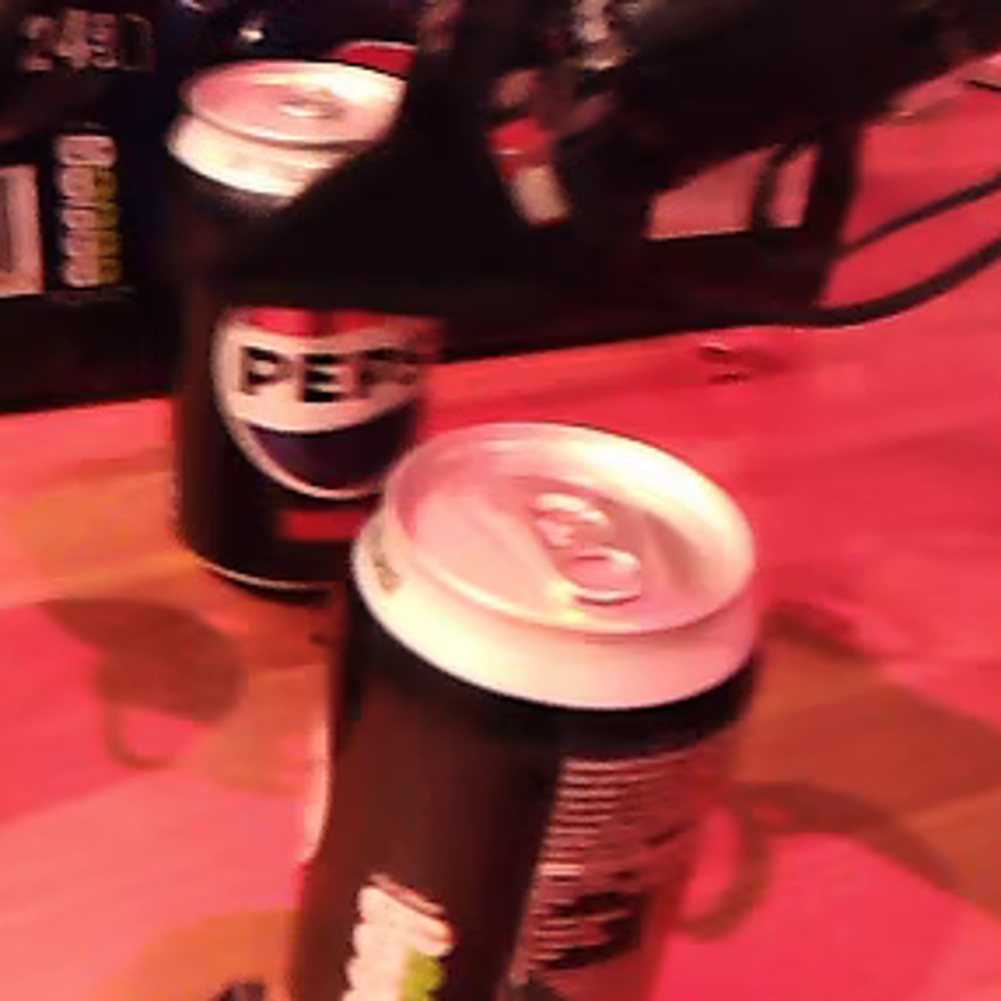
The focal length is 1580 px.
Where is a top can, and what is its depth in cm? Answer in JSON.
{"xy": [558, 561], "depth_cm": 22.4}
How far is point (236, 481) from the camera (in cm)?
38.3
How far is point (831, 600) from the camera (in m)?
0.43
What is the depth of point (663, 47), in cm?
30.9
